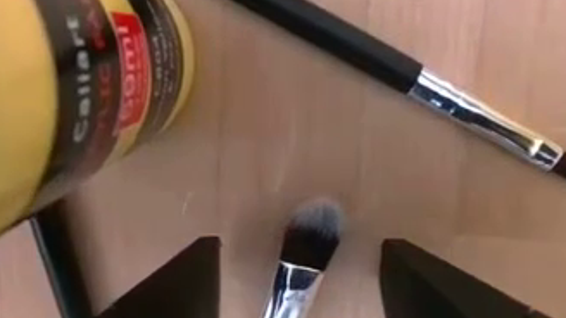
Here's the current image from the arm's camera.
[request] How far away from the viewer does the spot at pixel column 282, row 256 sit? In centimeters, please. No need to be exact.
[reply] 11 centimeters
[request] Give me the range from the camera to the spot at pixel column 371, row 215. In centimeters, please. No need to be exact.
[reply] 11 centimeters
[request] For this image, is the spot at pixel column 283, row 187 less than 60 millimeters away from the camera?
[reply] no
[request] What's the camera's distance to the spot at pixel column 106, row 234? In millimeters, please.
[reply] 113 millimeters
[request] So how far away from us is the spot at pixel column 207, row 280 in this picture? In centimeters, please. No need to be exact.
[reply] 9 centimeters
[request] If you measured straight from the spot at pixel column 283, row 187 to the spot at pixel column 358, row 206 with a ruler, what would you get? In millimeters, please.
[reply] 15 millimeters
